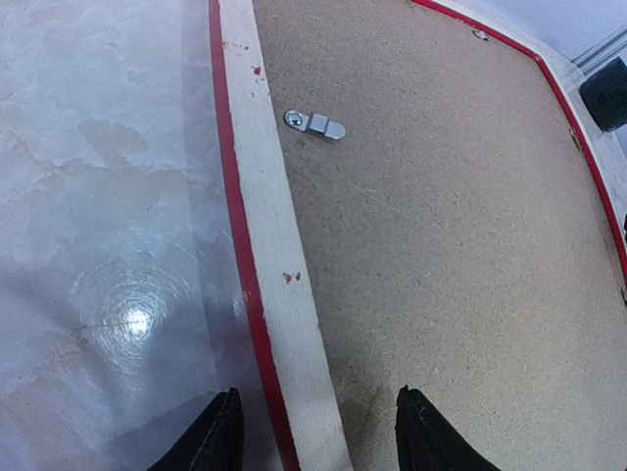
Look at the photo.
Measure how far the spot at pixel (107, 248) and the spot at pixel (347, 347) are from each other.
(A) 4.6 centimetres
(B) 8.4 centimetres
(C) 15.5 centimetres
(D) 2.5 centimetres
B
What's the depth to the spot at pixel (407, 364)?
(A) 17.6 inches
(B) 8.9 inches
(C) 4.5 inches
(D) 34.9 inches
C
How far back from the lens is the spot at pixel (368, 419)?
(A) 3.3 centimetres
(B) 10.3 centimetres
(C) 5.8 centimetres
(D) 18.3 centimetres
B
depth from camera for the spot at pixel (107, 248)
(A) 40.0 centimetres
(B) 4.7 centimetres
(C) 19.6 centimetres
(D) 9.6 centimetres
D
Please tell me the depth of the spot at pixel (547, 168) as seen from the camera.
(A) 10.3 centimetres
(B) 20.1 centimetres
B
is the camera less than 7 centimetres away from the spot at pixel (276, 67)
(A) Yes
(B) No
B
